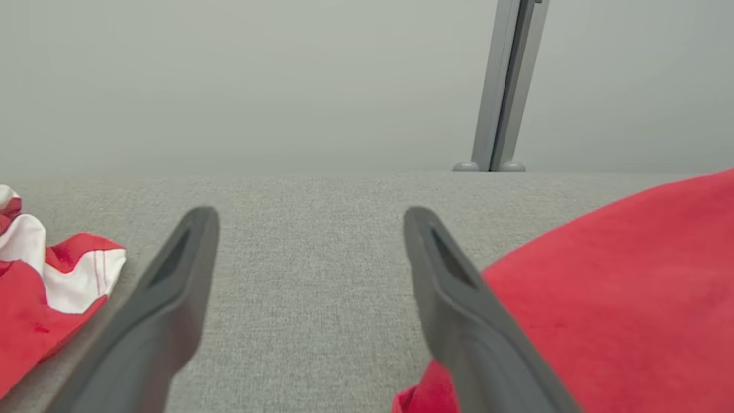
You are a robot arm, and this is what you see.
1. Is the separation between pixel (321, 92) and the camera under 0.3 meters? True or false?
False
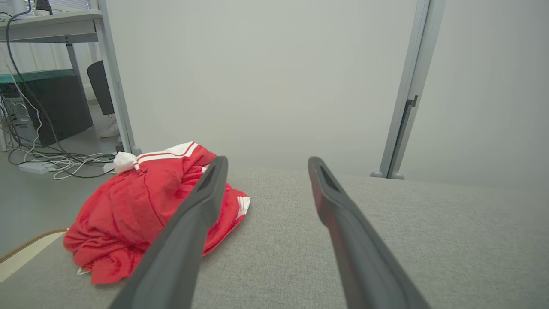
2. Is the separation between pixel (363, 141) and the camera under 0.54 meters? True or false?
False
